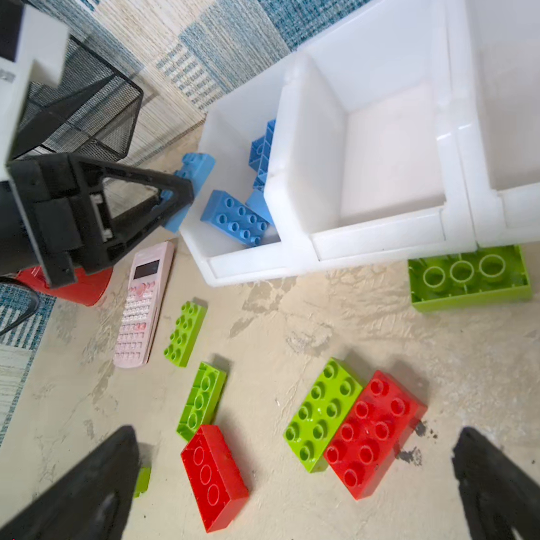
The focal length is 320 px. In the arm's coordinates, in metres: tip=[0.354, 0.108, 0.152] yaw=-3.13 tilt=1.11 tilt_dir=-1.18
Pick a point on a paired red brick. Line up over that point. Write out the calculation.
Paired red brick: at (375, 432)
Where the gripper would land: (432, 449)
Offset right in the picture ~ -0.024 m
Offset up in the picture ~ 0.008 m
Picture right, in the arm's axes = (cos(yaw), sin(yaw)) = (cos(-3.13), sin(-3.13)) = (-1.000, -0.012)
Picture up, in the arm's axes = (-sin(yaw), cos(yaw)) = (0.012, -1.000)
Move = offset right * picture right + offset up * picture up = -0.024 * (-1.000, -0.012) + 0.008 * (0.012, -1.000) = (0.024, -0.008) m
Goal = tip + move = (0.354, 0.108) + (0.024, -0.008) = (0.378, 0.100) m
Length of the move = sqrt(0.024**2 + (-0.008)**2) = 0.025 m
Already lined up (within 0.02 m)? 0.025 >= 0.02, so no
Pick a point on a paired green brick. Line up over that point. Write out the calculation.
Paired green brick: at (323, 407)
Where the gripper would land: (432, 449)
Offset right in the picture ~ -0.062 m
Offset up in the picture ~ 0.025 m
Picture right, in the arm's axes = (cos(yaw), sin(yaw)) = (cos(-3.13), sin(-3.13)) = (-1.000, -0.012)
Picture up, in the arm's axes = (-sin(yaw), cos(yaw)) = (0.012, -1.000)
Move = offset right * picture right + offset up * picture up = -0.062 * (-1.000, -0.012) + 0.025 * (0.012, -1.000) = (0.062, -0.024) m
Goal = tip + move = (0.354, 0.108) + (0.062, -0.024) = (0.416, 0.084) m
Length of the move = sqrt(0.062**2 + (-0.024)**2) = 0.066 m
Already lined up (within 0.02 m)? 0.066 >= 0.02, so no
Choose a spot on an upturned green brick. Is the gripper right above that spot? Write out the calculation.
Upturned green brick: at (469, 278)
Where the gripper would land: (432, 449)
Offset right in the picture ~ 0.045 m
Offset up in the picture ~ 0.085 m
Picture right, in the arm's axes = (cos(yaw), sin(yaw)) = (cos(-3.13), sin(-3.13)) = (-1.000, -0.012)
Picture up, in the arm's axes = (-sin(yaw), cos(yaw)) = (0.012, -1.000)
Move = offset right * picture right + offset up * picture up = 0.045 * (-1.000, -0.012) + 0.085 * (0.012, -1.000) = (-0.044, -0.086) m
Goal = tip + move = (0.354, 0.108) + (-0.044, -0.086) = (0.310, 0.022) m
Length of the move = sqrt((-0.044)**2 + (-0.086)**2) = 0.097 m
Lined up (within 0.02 m)? 0.097 >= 0.02, so no
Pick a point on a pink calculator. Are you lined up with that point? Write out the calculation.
Pink calculator: at (144, 310)
Where the gripper would land: (432, 449)
Offset right in the picture ~ -0.324 m
Offset up in the picture ~ 0.151 m
Picture right, in the arm's axes = (cos(yaw), sin(yaw)) = (cos(-3.13), sin(-3.13)) = (-1.000, -0.012)
Picture up, in the arm's axes = (-sin(yaw), cos(yaw)) = (0.012, -1.000)
Move = offset right * picture right + offset up * picture up = -0.324 * (-1.000, -0.012) + 0.151 * (0.012, -1.000) = (0.326, -0.147) m
Goal = tip + move = (0.354, 0.108) + (0.326, -0.147) = (0.680, -0.039) m
Length of the move = sqrt(0.326**2 + (-0.147)**2) = 0.358 m
Lined up (within 0.02 m)? 0.358 >= 0.02, so no
